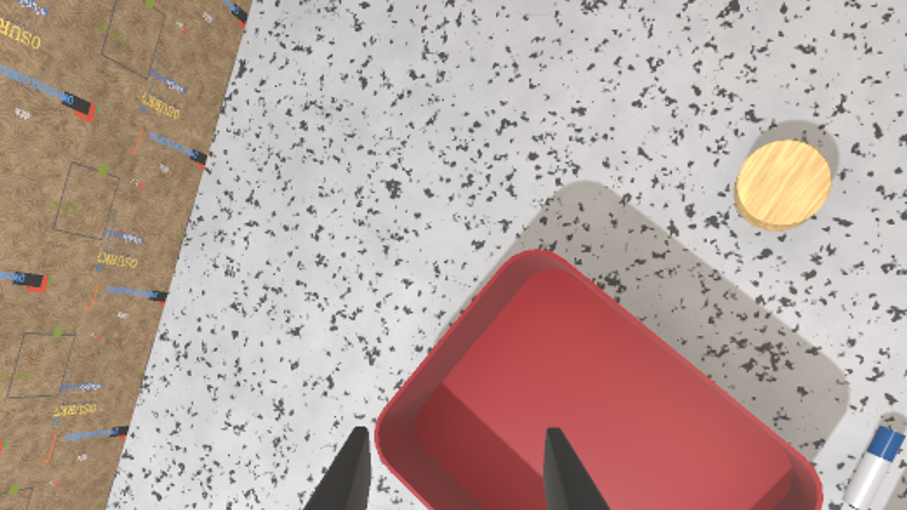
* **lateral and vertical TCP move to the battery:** Right 0.242 m / down 0.163 m.
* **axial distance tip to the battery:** 0.202 m.
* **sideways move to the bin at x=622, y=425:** Right 0.109 m.
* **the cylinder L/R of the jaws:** Right.
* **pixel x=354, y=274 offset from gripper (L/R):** Left 0.079 m.
